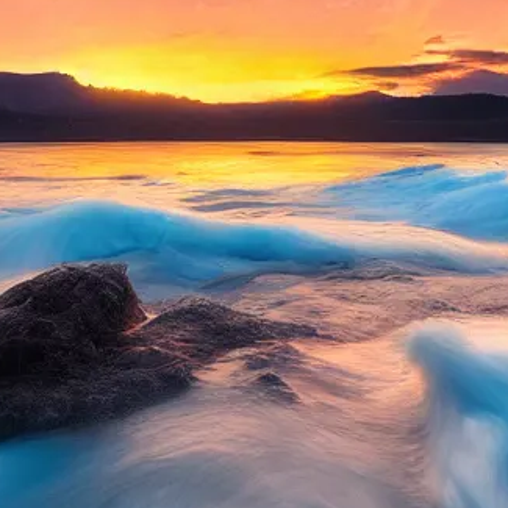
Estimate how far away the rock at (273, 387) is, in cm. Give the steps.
Edge pixels: (255, 376), (299, 402)
True size ≈ 31.6 cm
Size in the image = √((299 - 255)² + (402 - 376)²) = 51 px
Focal length ≈ 710 px
Distance from the camera = focal length × true size / size in the image = 710 × 31.6 / 51 = 439.9 cm
